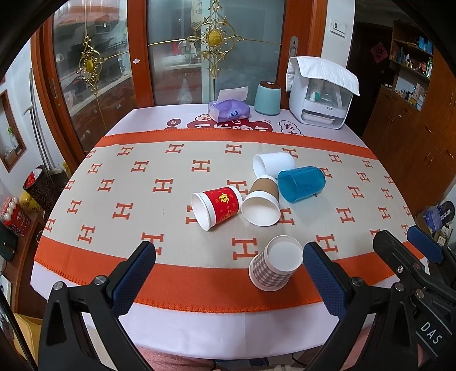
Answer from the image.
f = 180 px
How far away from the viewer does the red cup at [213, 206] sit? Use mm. The red cup at [213, 206] sits about 286 millimeters away.
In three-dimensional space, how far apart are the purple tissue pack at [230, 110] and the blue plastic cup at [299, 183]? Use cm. The distance is about 40.2 centimeters.
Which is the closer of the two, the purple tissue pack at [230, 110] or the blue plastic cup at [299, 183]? The closer one is the blue plastic cup.
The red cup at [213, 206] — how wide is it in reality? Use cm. My estimate is 5.7 centimeters.
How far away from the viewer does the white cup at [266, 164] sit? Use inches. Its depth is about 14.8 inches.
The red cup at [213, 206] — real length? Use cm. 9.3 centimeters, roughly.
